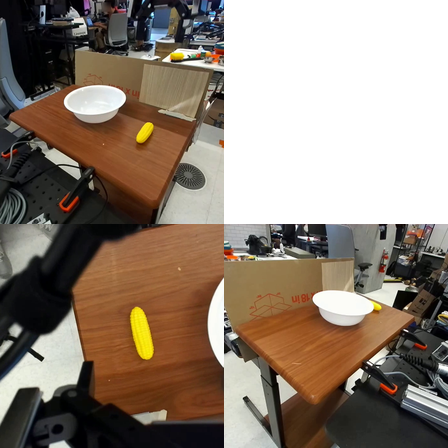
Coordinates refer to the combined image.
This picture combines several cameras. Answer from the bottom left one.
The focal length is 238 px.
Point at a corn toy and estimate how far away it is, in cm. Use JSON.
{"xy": [142, 333], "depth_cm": 40.5}
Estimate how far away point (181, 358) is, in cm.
43.3
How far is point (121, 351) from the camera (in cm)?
43.6
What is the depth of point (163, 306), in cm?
42.1
